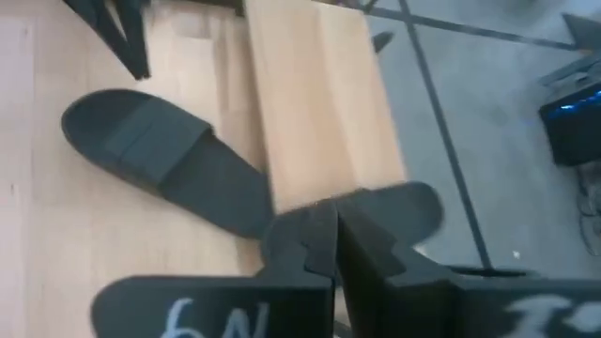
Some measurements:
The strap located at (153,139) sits 11 inches from the camera.
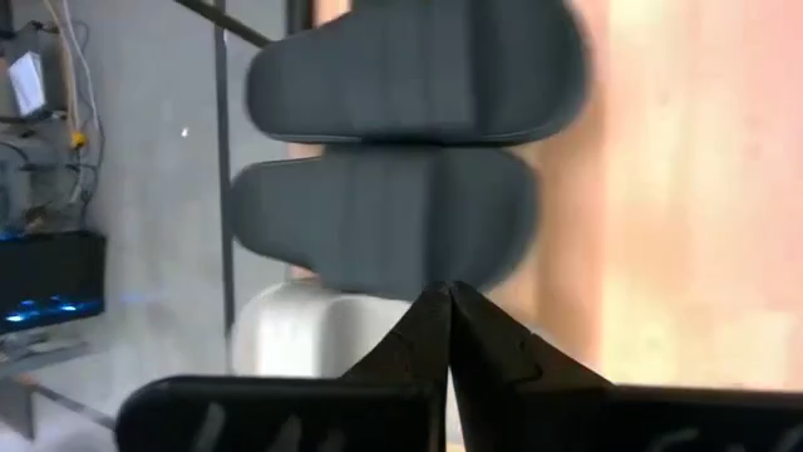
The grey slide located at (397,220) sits 9 inches from the camera.
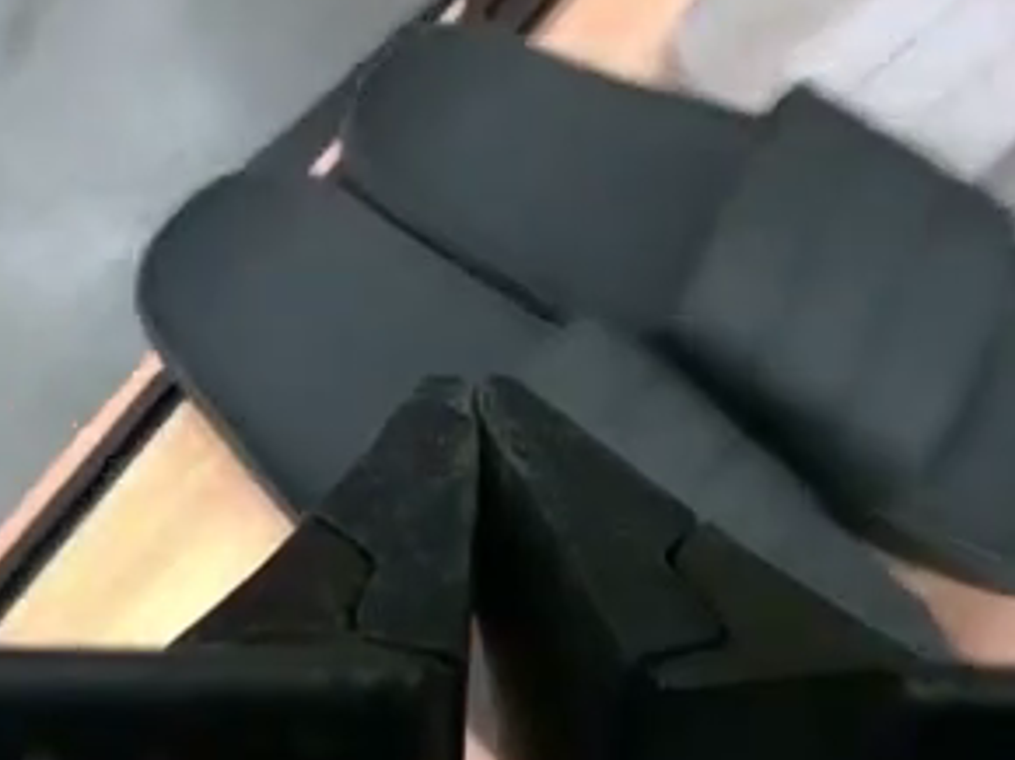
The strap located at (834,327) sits 10 inches from the camera.
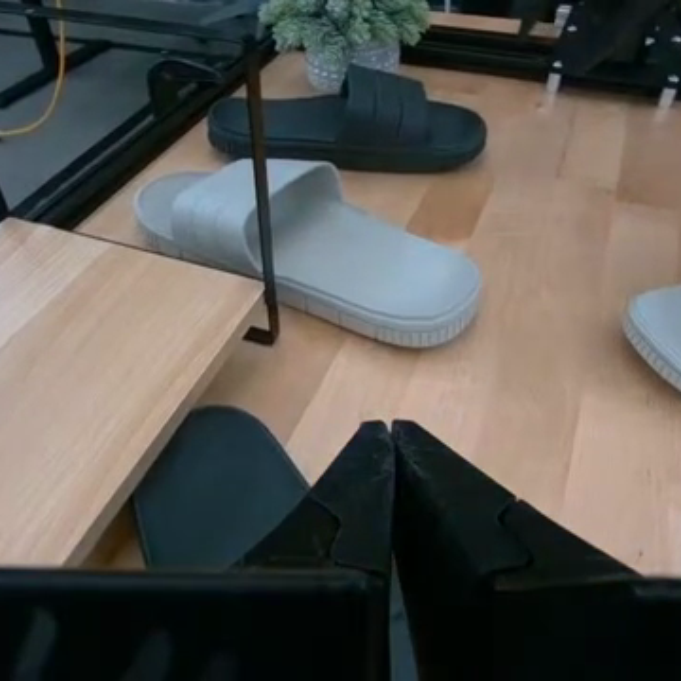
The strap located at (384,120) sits 20 inches from the camera.
